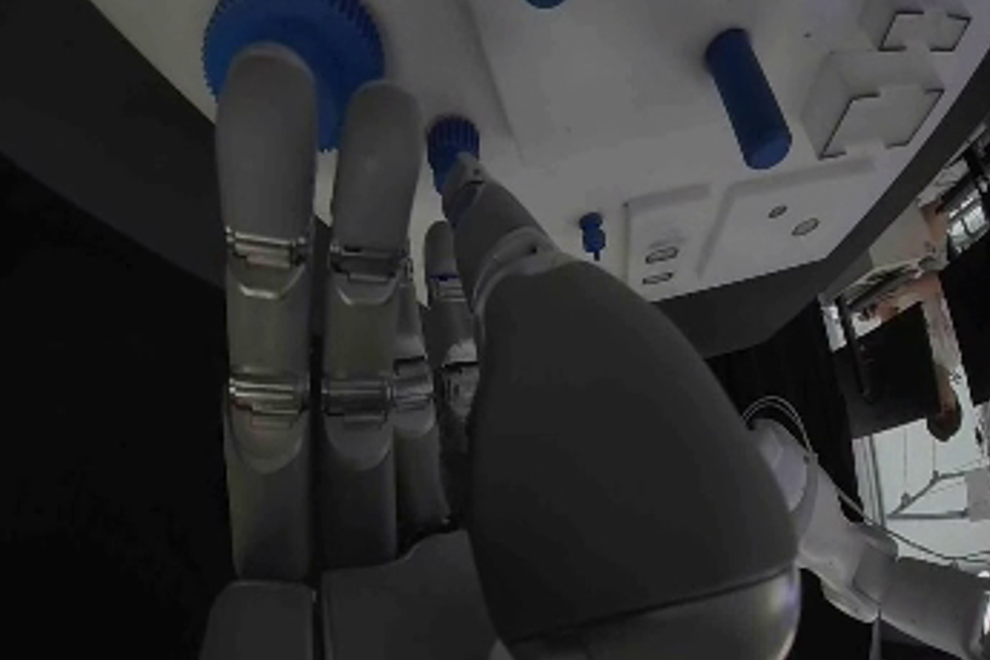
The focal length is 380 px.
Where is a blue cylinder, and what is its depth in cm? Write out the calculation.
Pixel: (756, 113)
Edges: (721, 32), (773, 162)
Apparent size = √((773 - 721)² + (162 - 32)²) = 140 px
Physical size ≈ 3.9 cm
Depth = focal length · physical size / apparent size = 380 · 3.9 / 140 = 10.6 cm
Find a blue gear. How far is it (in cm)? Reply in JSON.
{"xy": [299, 10], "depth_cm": 8.5}
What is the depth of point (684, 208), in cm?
20.8
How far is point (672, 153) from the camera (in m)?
0.179
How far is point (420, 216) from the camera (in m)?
0.197
